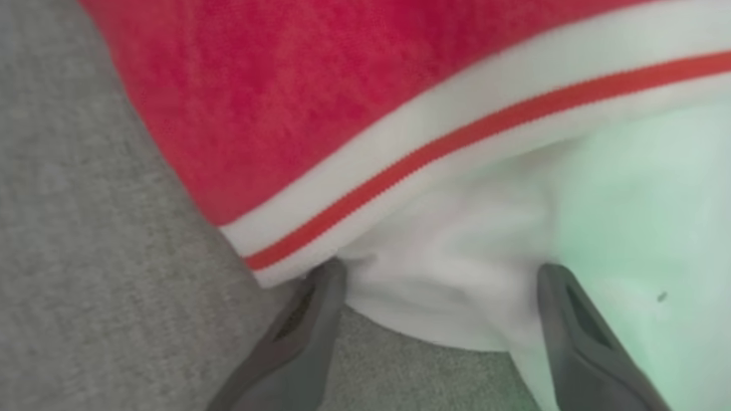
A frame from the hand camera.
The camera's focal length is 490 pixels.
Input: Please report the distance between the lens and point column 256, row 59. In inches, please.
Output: 3 inches
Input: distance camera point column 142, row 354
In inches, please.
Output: 4 inches
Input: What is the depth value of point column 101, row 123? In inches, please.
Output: 4 inches
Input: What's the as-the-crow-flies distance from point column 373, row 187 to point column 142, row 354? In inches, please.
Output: 2 inches
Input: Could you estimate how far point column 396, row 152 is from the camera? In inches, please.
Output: 4 inches
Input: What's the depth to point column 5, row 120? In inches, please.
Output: 4 inches
